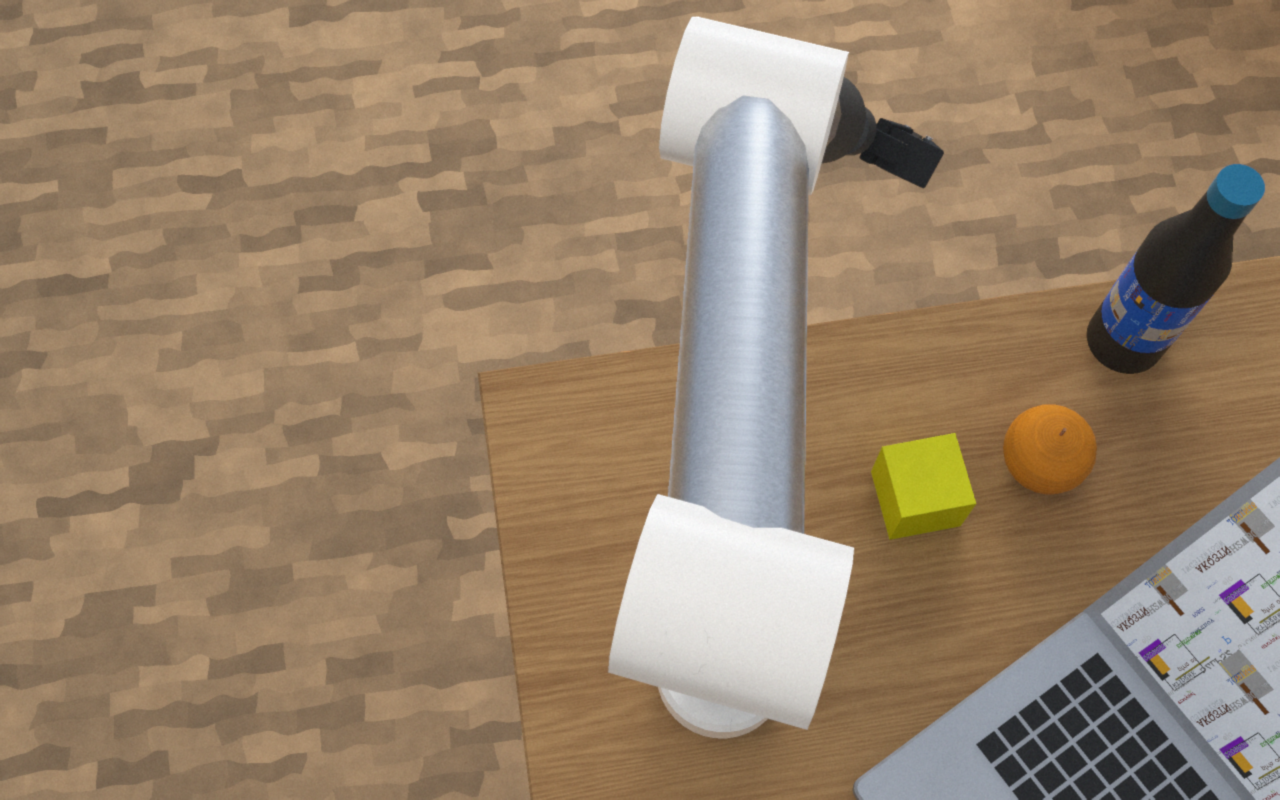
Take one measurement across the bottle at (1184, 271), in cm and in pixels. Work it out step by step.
Real size ≈ 5.9 cm
Edges: (1145, 239), (1212, 295)
Size in the image = √((1212 − 1145)² + (295 − 239)²) = 87 px
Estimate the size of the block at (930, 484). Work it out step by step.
Real size ≈ 6.6 cm
Edges: (877, 495), (968, 477)
Size in the image = √((968 − 877)² + (495 − 477)²) = 93 px
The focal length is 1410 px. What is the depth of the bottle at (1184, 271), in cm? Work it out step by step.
Depth = focal length × real size / size in the image = 1410 × 5.9 / 87 = 95.6 cm
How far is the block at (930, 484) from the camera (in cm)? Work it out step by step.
Depth = focal length × real size / size in the image = 1410 × 6.6 / 93 = 100.1 cm
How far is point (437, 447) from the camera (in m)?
1.882
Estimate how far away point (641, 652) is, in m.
0.500
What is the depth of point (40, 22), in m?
2.146
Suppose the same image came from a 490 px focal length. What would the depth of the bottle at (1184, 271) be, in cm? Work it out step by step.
Depth = focal length × real size / size in the image = 490 × 5.9 / 87 = 33.2 cm
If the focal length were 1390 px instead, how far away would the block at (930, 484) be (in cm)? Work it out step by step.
Depth = focal length × real size / size in the image = 1390 × 6.6 / 93 = 98.6 cm
